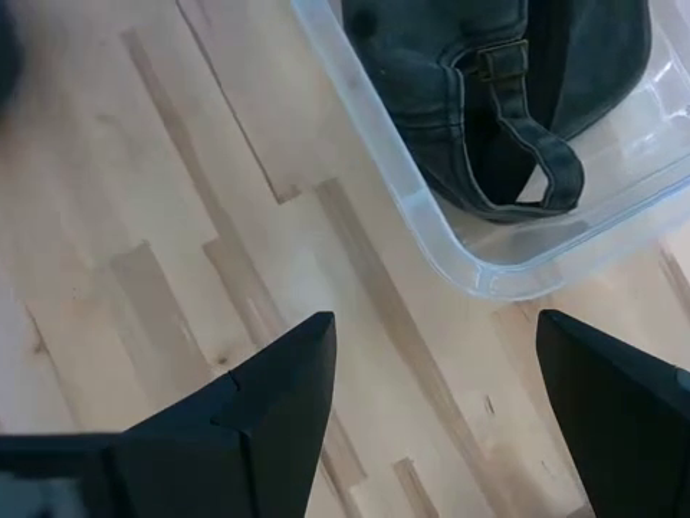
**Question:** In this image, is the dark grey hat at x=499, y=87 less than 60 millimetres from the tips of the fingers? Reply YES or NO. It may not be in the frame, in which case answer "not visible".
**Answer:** NO

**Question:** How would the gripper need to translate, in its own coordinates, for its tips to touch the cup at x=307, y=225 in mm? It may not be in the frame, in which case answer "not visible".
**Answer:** not visible

